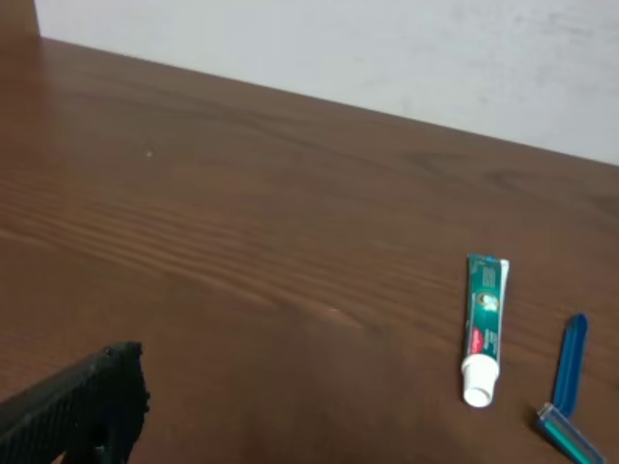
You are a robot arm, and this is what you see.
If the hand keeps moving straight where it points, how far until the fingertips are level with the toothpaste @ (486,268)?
Approximately 23.7 cm
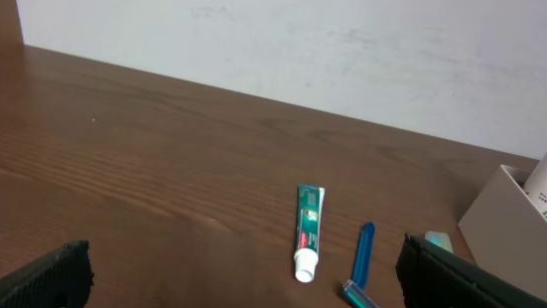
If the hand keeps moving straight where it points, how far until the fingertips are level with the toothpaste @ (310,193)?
Approximately 23.7 cm
